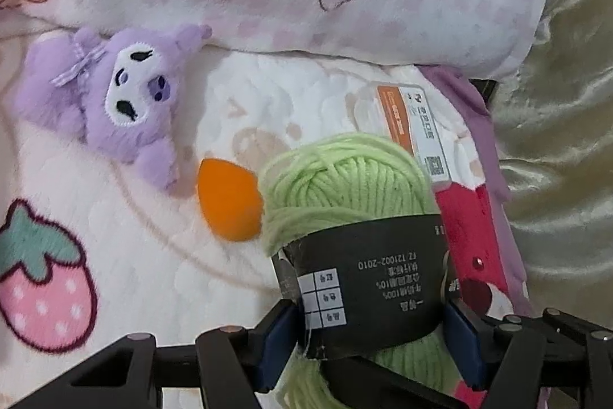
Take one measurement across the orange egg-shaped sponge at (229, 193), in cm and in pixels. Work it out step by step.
True size ≈ 4.6 cm
Edges: (229, 162), (229, 241)
Apparent size = 241 - 162 = 79 px
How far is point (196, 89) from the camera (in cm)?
25.7
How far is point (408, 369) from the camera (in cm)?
14.0
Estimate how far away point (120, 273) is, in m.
0.20
